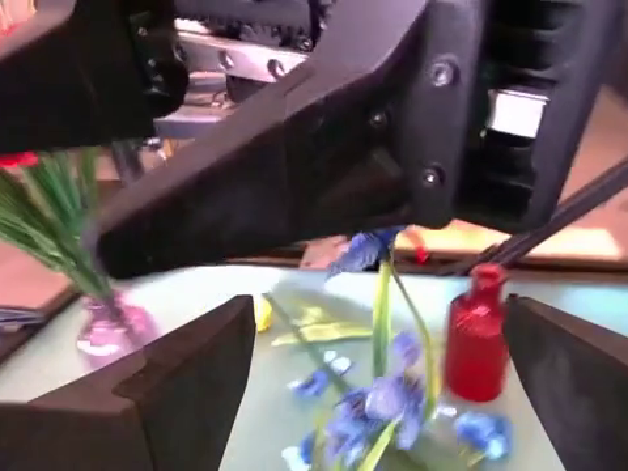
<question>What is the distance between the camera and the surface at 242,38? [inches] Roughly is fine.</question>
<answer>5 in</answer>
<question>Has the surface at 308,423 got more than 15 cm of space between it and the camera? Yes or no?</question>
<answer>Yes</answer>
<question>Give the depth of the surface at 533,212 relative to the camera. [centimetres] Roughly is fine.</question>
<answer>10 cm</answer>
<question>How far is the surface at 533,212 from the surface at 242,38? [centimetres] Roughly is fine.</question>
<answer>10 cm</answer>
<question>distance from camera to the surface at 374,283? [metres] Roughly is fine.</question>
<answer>0.53 m</answer>
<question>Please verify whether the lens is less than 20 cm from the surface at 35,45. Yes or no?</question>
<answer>Yes</answer>
